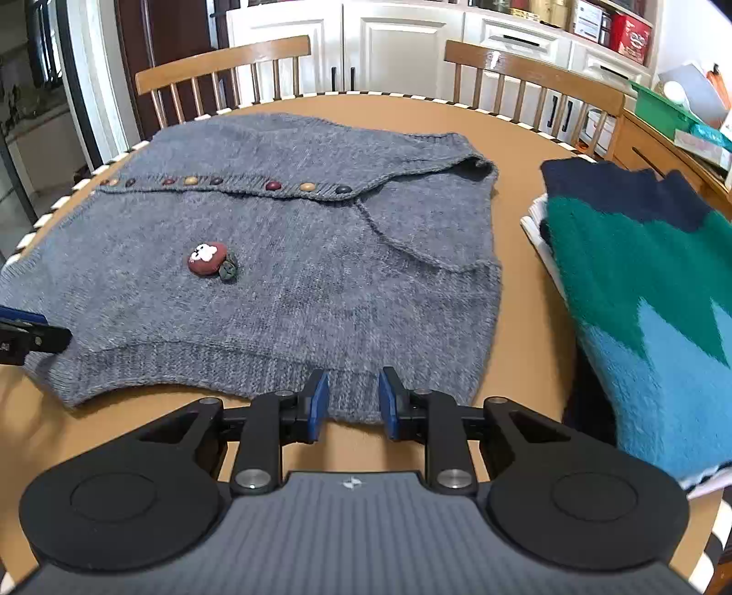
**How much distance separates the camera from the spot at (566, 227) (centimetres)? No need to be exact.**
19cm

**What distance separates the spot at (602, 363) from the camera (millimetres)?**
122mm

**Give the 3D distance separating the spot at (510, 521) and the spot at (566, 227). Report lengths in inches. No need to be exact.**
8in

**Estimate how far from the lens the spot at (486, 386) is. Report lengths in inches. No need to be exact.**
7in

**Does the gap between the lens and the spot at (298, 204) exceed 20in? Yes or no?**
No

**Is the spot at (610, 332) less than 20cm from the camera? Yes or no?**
Yes

